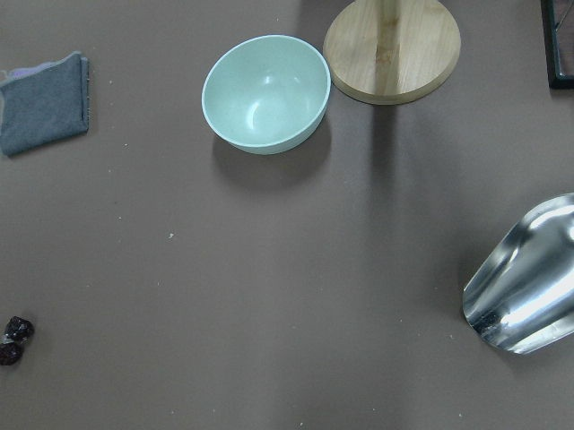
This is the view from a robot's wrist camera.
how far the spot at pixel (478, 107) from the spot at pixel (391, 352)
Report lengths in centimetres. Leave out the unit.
26.1

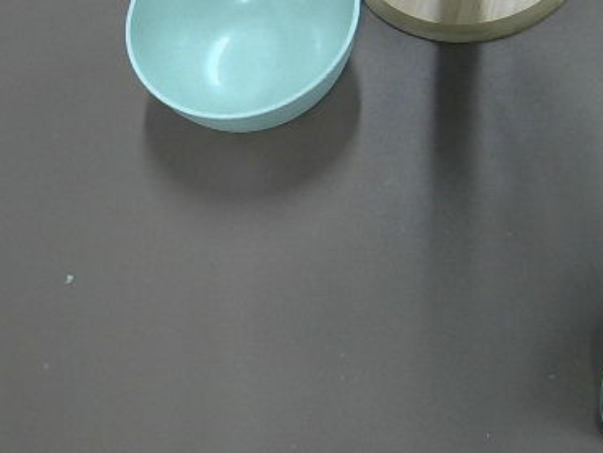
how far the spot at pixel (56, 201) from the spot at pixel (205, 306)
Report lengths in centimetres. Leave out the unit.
12.2

